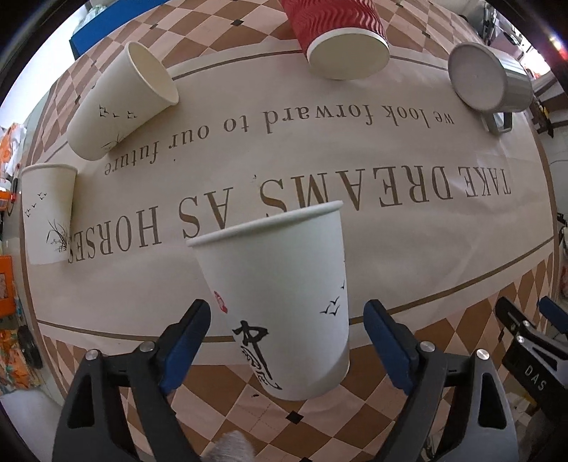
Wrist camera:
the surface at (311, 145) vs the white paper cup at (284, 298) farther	the surface at (311, 145)
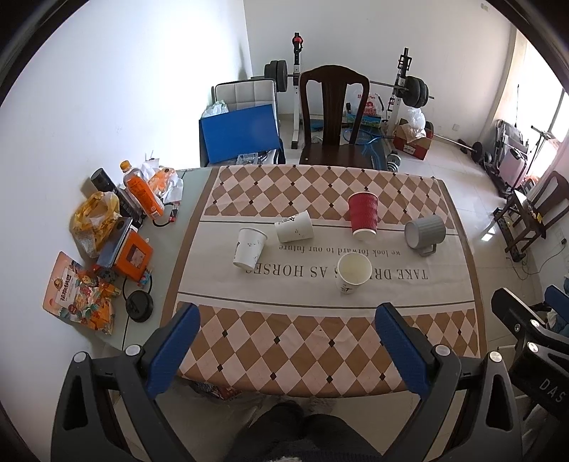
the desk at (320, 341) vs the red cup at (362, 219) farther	the red cup
